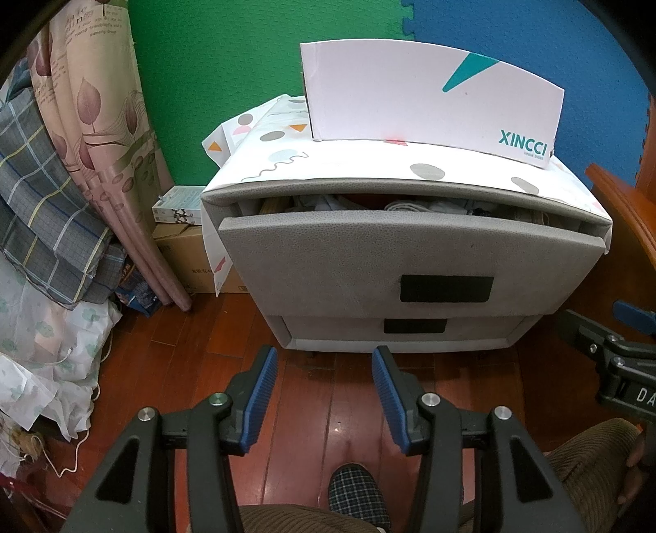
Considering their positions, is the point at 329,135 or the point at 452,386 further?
the point at 452,386

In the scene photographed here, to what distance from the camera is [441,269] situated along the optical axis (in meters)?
0.236

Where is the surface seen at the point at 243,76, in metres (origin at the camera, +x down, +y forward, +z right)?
(-0.481, 0.423, -0.187)

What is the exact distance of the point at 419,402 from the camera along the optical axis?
2.83 inches

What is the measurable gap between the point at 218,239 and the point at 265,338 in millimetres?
386

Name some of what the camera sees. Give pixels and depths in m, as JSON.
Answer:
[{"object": "part-open top drawer", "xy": [410, 254], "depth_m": 0.226}]

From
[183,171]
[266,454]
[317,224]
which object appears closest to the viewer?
[317,224]

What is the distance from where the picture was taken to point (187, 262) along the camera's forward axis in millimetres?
621

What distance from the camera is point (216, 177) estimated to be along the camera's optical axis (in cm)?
22.5

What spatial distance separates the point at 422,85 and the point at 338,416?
58.5cm

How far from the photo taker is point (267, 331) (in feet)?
2.110

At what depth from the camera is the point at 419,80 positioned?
0.578ft

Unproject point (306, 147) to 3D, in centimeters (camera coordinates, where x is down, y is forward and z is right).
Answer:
(-14.1, 23.8, -1.7)

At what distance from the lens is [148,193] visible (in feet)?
1.695

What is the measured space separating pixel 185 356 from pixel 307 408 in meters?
0.370

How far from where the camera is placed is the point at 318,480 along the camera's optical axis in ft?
1.340

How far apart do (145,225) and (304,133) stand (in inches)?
16.23

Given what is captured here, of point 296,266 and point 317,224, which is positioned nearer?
point 317,224
